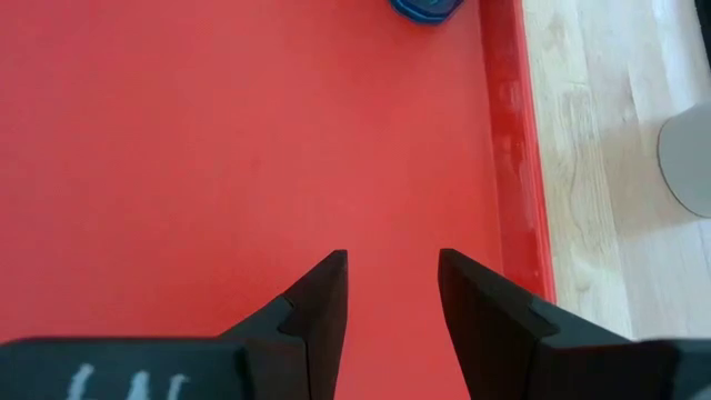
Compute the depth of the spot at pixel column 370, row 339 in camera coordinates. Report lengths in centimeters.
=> Its depth is about 19.4 cm.
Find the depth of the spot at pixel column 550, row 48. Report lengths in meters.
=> The depth is 0.282 m.
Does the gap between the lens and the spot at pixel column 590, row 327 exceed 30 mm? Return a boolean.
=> True
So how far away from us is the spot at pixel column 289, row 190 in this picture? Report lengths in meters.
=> About 0.198 m from the camera.
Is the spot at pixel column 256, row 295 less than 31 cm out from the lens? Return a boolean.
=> True
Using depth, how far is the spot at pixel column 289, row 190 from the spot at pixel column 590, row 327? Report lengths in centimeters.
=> Straight line: 16.0 cm.
